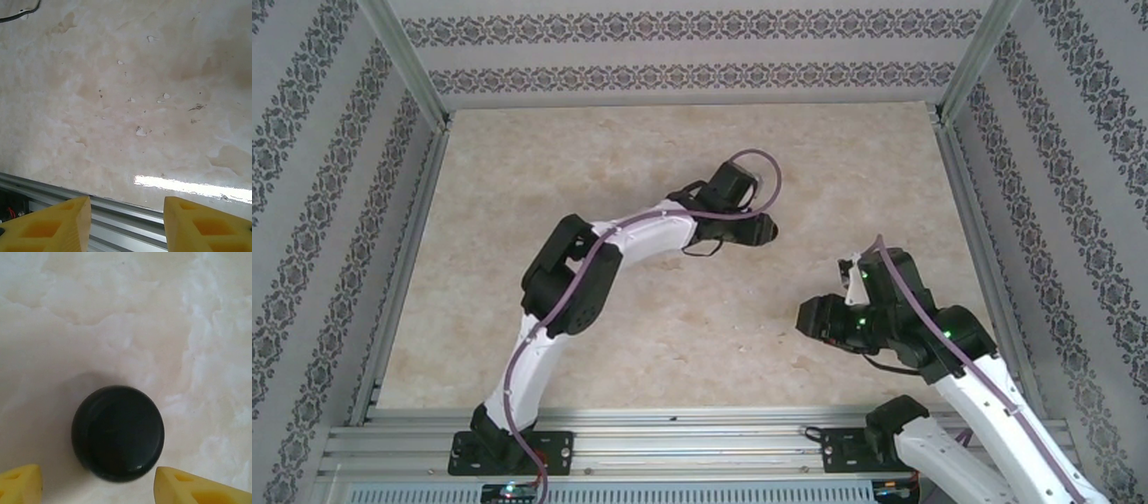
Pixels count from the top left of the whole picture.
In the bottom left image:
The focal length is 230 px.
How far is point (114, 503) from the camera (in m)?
0.125
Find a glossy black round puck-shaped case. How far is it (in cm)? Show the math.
Pixel: (118, 433)
Edge pixels: (117, 385), (117, 482)
Size in pixels = 482 - 385 = 97 px
Physical size: about 4.7 cm
Depth = focal length * physical size / size in pixels = 230 * 4.7 / 97 = 11.1 cm
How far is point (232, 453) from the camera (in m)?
0.159
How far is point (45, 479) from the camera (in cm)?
11.4
